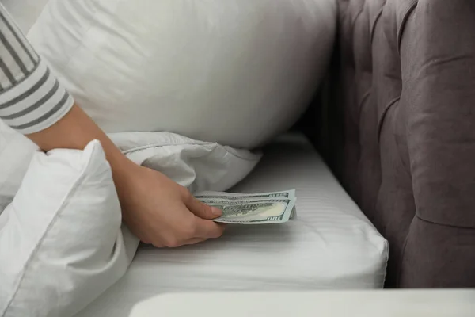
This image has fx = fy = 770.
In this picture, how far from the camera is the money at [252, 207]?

around 999 millimetres

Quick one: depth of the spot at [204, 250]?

around 954 millimetres

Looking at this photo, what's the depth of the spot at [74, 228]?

around 842 millimetres

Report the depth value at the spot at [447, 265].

around 858 millimetres

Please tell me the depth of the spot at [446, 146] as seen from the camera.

around 834 millimetres

